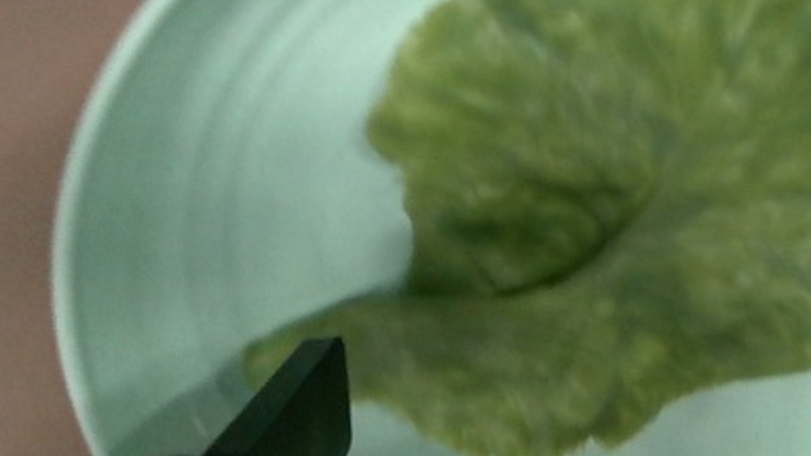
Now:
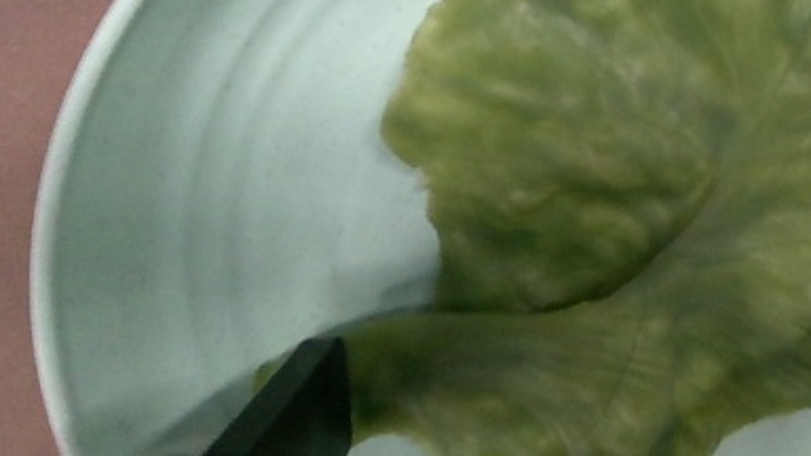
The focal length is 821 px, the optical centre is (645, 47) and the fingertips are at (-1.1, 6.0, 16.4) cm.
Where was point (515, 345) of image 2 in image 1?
[479, 324]
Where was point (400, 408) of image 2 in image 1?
[378, 380]
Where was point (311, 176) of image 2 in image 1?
[300, 169]
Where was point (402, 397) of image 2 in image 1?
[380, 371]
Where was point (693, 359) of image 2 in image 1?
[636, 337]
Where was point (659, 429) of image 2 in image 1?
[605, 397]
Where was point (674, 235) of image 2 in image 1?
[621, 227]
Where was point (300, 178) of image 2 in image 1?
[290, 171]
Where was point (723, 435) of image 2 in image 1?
[662, 404]
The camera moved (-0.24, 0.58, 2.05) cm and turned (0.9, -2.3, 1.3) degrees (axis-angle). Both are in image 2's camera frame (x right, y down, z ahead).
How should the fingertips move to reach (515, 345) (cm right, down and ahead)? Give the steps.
In image 1: (479, 324)
Lens distortion: small
With the camera's turn undone = (479, 324) rotated by (-0.9, 2.3, -1.3) degrees = (519, 340)
Parallax in y = 340 - 345 = -5 px, too small to triangulate
Estimated depth ≈ 14.2 cm
Right of the camera = (x - centre x) · depth / focal length = (515 - 645) · 14.2 / 821 = -2.2 cm
Down from the camera = (y - centre y) · depth / focal length = (345 - 47) · 14.2 / 821 = 5.2 cm
From the fingertips = (right, down, depth) - fingertips = (-2.2, 5.2, 14.2) - (-1.1, 6.0, 16.4) = (-1.1, -0.8, -2.2) cm
Between the fingers? maybe
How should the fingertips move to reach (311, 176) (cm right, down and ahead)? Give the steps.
In image 1: (300, 169)
Lens distortion: small
With the camera's turn undone = (300, 169) rotated by (-0.9, 2.3, -1.3) degrees = (340, 188)
Parallax in x = 340 - 311 = 29 px
Pixels from centre = 340 - 645 = -305 px
Depth = (focal length · move right - pixels from centre · move ahead) / parallax = (821 · (-0.24) - (-305) · 2.05) / 29 = (-197.04 - (-625.25)) / 29 = 428.21 / 29 = 14.8 cm
Right of the camera = (x - centre x) · depth / focal length = (311 - 645) · 14.8 / 821 = -6.0 cm
Down from the camera = (y - centre y) · depth / focal length = (176 - 47) · 14.8 / 821 = 2.3 cm
From the fingertips = (right, down, depth) - fingertips = (-6.0, 2.3, 14.8) - (-1.1, 6.0, 16.4) = (-4.9, -3.7, -1.6) cm
Between the fingers? no
